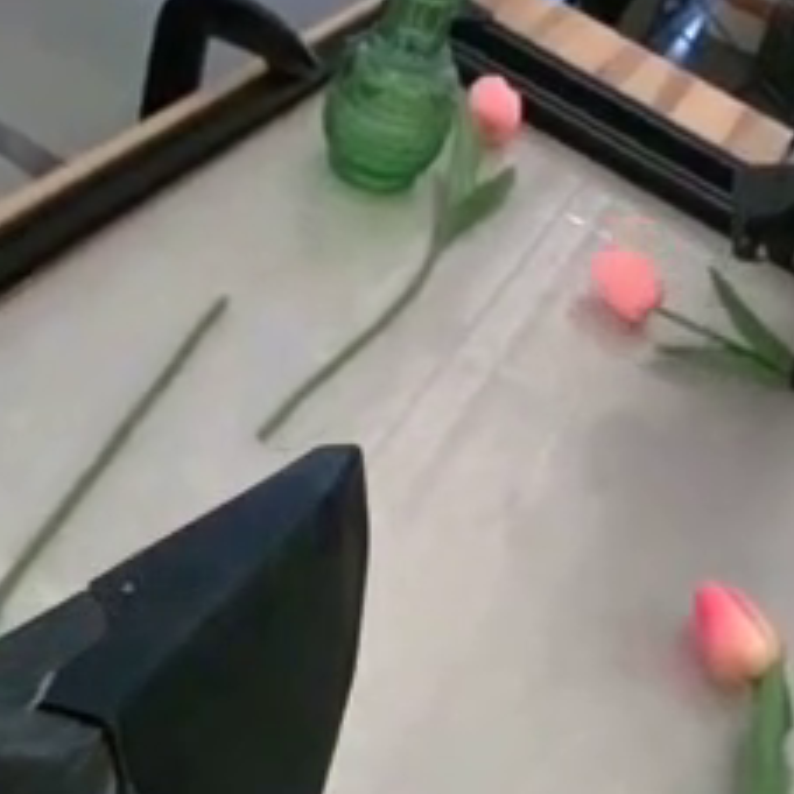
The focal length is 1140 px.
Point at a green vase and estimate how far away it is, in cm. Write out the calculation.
Position in the image: (390, 99)
Edges: (356, 47), (460, 96)
Apparent size = sqrt((460 - 356)^2 + (96 - 47)^2) = 115 px
True size: about 6.2 cm
Distance = focal length * true size / apparent size = 1140 * 6.2 / 115 = 61.5 cm
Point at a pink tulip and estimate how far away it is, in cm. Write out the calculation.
Position in the image: (732, 638)
Edges: (701, 590), (759, 677)
Apparent size = sqrt((759 - 701)^2 + (677 - 590)^2) = 105 px
True size: about 4.3 cm
Distance = focal length * true size / apparent size = 1140 * 4.3 / 105 = 46.7 cm
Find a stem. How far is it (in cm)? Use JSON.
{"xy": [438, 243], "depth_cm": 64.9}
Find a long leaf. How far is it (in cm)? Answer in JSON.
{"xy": [764, 753], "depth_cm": 45.9}
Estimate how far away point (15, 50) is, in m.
1.97
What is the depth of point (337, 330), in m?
0.57
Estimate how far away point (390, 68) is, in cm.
60.7
